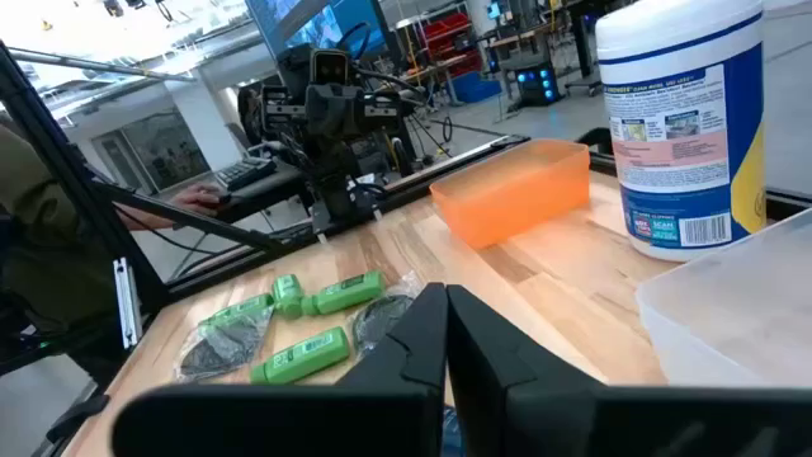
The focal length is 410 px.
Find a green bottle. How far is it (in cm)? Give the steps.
Location: (322, 349)
Endpoints: (293, 346), (306, 376)
Apparent span = sqrt((306 - 293)**2 + (376 - 346)**2) = 33 px
Real span ~ 3.1 cm
Depth = focal length * real span / apparent span = 410 * 3.1 / 33 = 38.5 cm
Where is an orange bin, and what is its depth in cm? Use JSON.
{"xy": [525, 185], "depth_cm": 47.2}
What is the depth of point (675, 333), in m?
0.222
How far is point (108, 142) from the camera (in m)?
4.304
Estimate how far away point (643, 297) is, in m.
0.248
